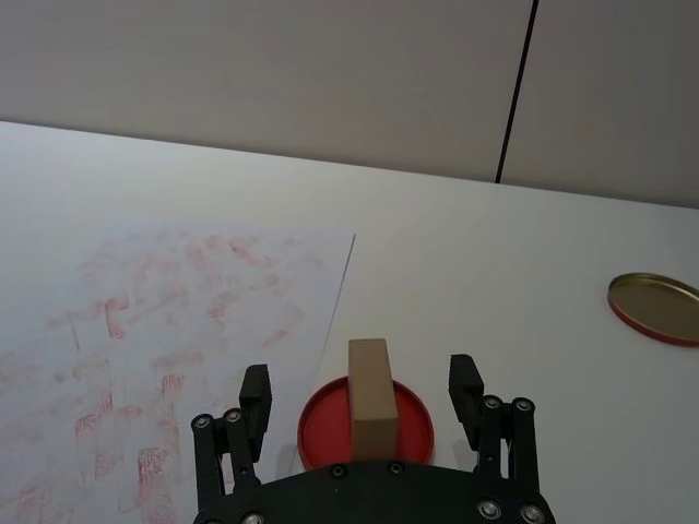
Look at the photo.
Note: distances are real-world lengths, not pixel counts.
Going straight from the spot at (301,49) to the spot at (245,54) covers 2.4 inches.
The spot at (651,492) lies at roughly 7.5 inches from the camera.
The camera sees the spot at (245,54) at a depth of 16.6 inches.
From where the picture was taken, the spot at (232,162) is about 18.0 inches away.
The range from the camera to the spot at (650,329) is 10.3 inches.
